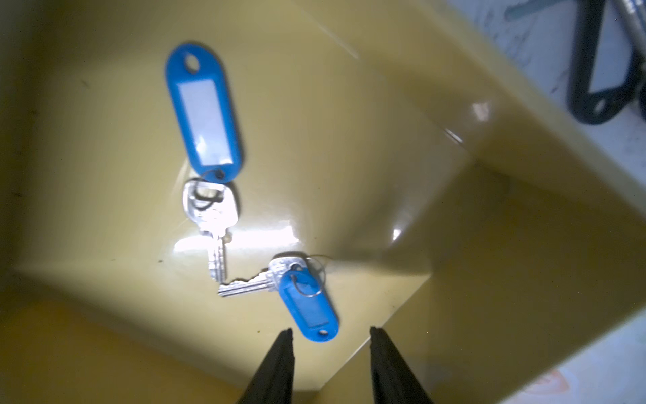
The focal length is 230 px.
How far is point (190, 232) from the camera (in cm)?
11.7
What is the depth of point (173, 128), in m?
0.10
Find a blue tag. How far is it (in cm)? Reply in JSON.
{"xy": [306, 302], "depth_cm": 12.3}
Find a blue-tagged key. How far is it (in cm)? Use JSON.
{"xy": [196, 80], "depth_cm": 8.6}
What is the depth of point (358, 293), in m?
0.12
